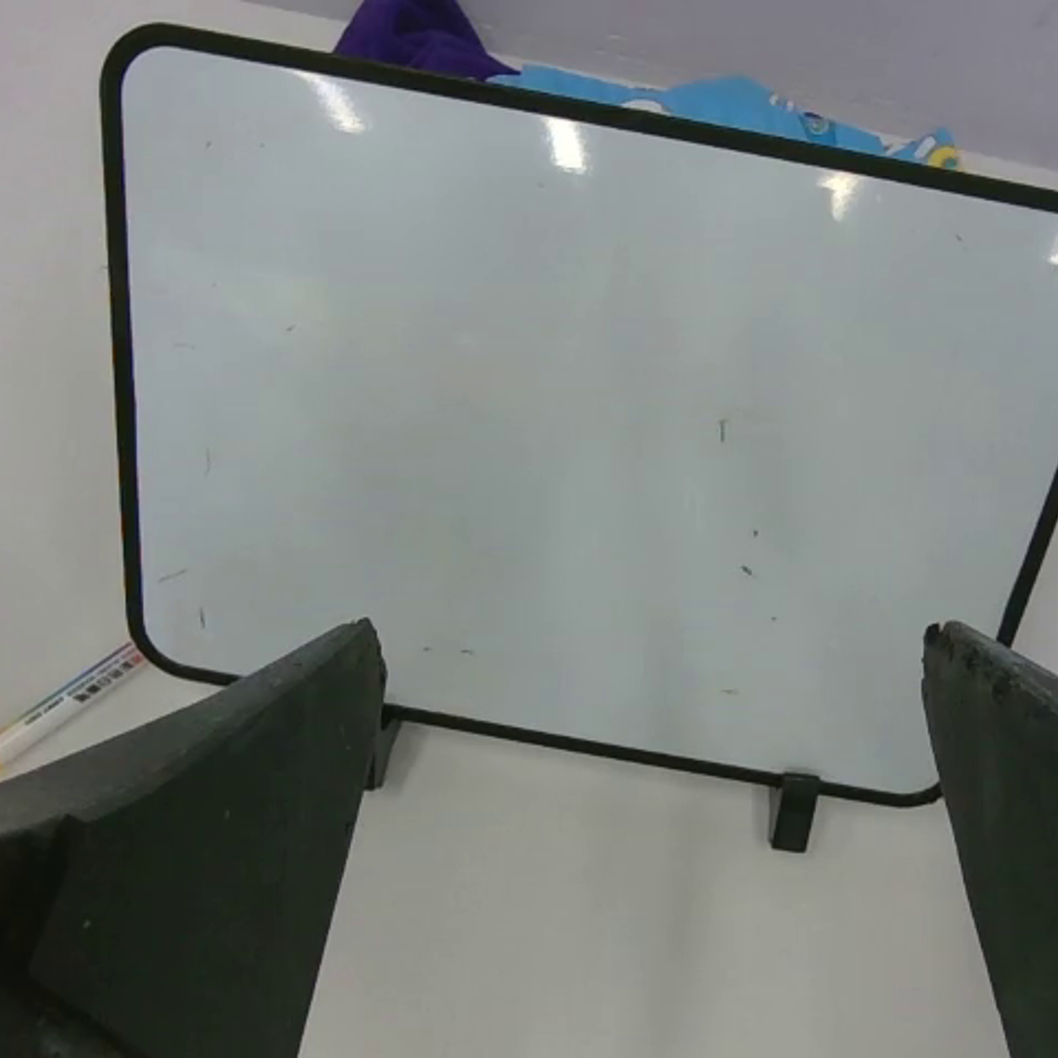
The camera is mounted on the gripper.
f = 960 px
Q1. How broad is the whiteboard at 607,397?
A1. About 20.4 centimeters.

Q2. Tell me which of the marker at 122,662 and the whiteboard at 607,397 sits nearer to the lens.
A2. Going with the whiteboard.

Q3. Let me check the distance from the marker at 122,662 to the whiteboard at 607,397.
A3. Best guess: 21.5 centimeters.

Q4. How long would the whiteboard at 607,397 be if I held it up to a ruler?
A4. around 29.3 centimeters

